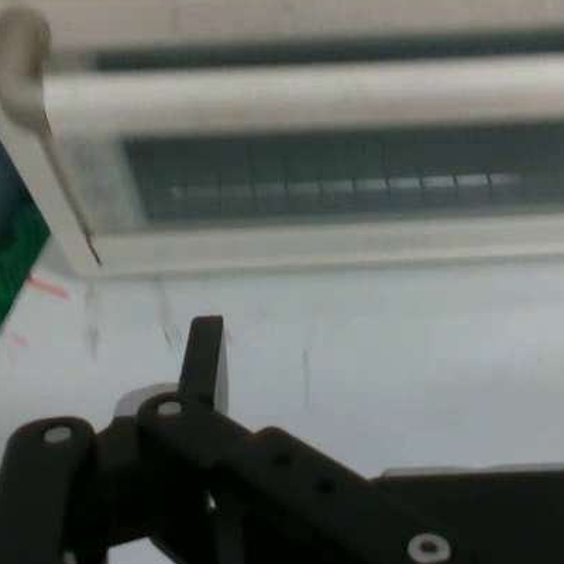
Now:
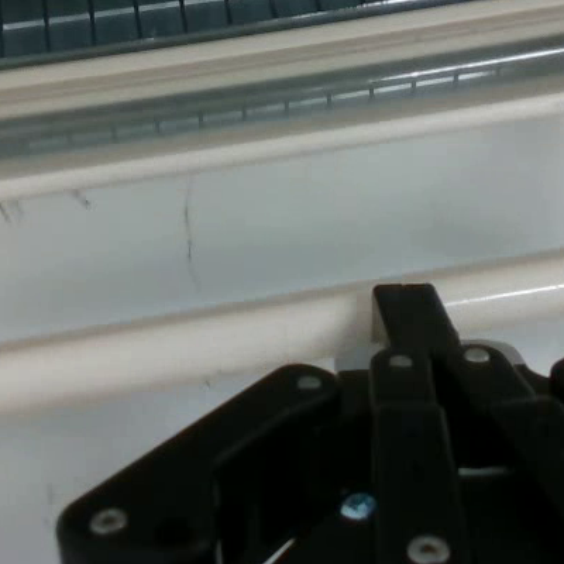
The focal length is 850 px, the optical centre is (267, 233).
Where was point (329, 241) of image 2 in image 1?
[419, 403]
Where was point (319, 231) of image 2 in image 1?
[412, 394]
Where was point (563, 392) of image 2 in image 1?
on the gripper
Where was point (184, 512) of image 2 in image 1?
on the gripper
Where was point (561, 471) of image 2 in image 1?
on the gripper
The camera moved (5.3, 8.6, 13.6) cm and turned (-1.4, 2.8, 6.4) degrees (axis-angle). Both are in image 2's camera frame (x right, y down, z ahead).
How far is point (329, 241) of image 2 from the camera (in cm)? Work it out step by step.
Match in image 1: (419, 403)
Lens distortion: small
With the camera's turn undone = (419, 403) rotated by (1.4, -2.8, -6.4) degrees = (393, 365)
Parallax in y = 365 - 241 = 124 px
Pixels from centre = 365 - 233 = 132 px
Depth = (focal length * move down - pixels from centre * move ahead) / parallax = (850 * 8.6 - 132 * 13.6) / 124 = (7310 - 1795.2) / 124 = 5514.8 / 124 = 44.5 cm
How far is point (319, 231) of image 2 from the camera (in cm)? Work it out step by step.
Match in image 1: (412, 394)
Lens distortion: small
With the camera's turn undone = (412, 394) rotated by (1.4, -2.8, -6.4) degrees = (385, 357)
Parallax in y = 357 - 231 = 126 px
Pixels from centre = 357 - 233 = 124 px
Depth = (focal length * move down - pixels from centre * move ahead) / parallax = (850 * 8.6 - 124 * 13.6) / 126 = (7310 - 1686.4) / 126 = 5623.6 / 126 = 44.6 cm
